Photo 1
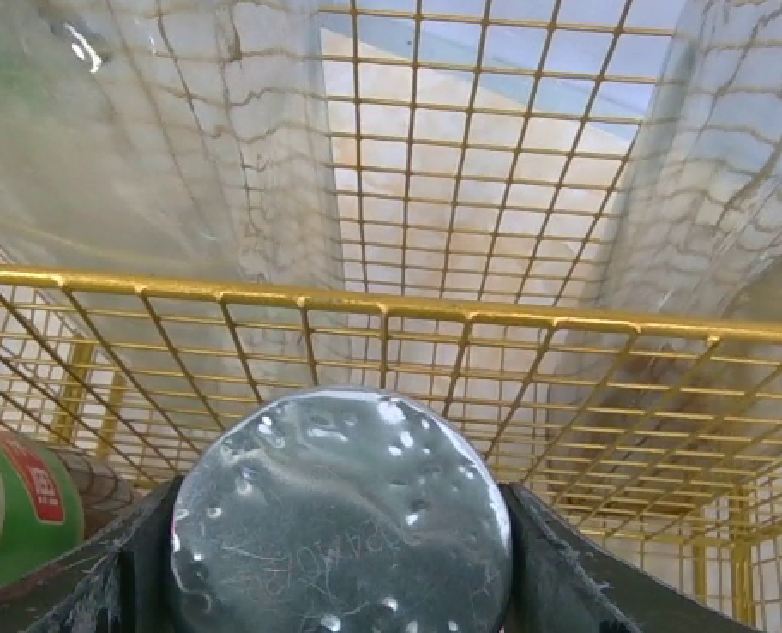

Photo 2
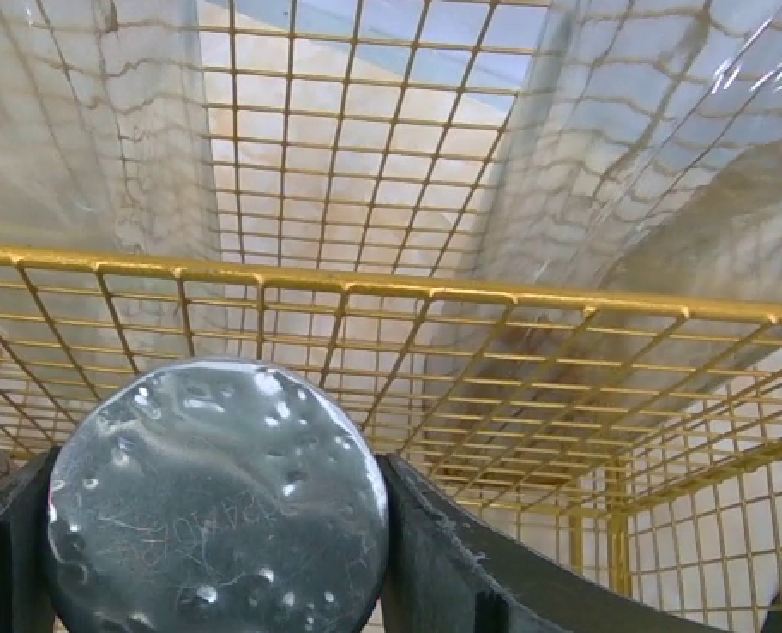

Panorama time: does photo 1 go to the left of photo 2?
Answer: Yes
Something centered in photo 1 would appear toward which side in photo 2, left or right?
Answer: Left
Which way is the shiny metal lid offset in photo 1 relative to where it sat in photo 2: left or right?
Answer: Right
